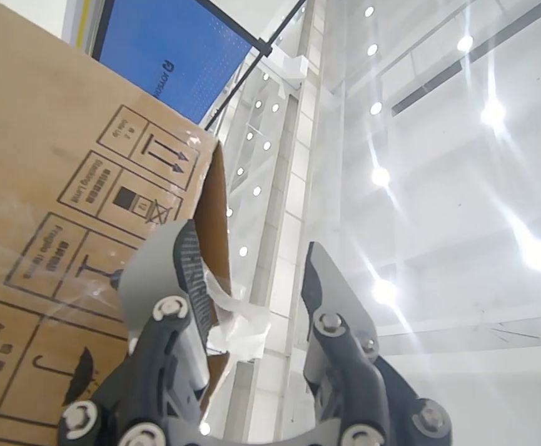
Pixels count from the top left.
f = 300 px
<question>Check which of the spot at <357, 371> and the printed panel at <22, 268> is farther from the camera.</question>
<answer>printed panel at <22, 268></answer>
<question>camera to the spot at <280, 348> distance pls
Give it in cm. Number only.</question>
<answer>566.0</answer>
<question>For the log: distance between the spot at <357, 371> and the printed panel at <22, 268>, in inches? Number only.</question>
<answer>4.9</answer>
